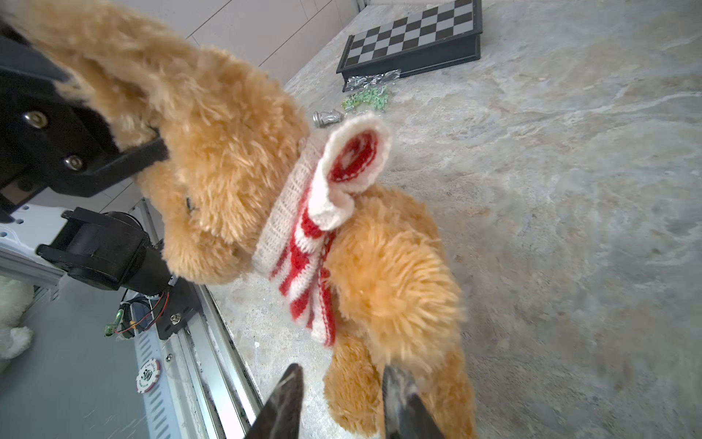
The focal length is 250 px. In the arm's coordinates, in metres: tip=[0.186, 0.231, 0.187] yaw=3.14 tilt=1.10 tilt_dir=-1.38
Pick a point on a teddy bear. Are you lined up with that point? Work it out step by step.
Teddy bear: at (269, 198)
Going straight down, the gripper lands at: (403, 400)
Error right in the image ~ -0.020 m
Error up in the image ~ 0.066 m
Image right, in the arm's axes = (cos(yaw), sin(yaw)) = (cos(3.14), sin(3.14)) = (-1.000, 0.002)
Image up, in the arm's axes = (-sin(yaw), cos(yaw)) = (-0.002, -1.000)
Move = error right * image right + error up * image up = -0.020 * (-1.000, 0.002) + 0.066 * (-0.002, -1.000) = (0.020, -0.066) m
Target = tip + move = (0.186, 0.231) + (0.020, -0.066) = (0.206, 0.165) m
Length of the move = sqrt(0.020**2 + (-0.066)**2) = 0.069 m
Lined up (within 0.02 m)? 0.069 >= 0.02, so no
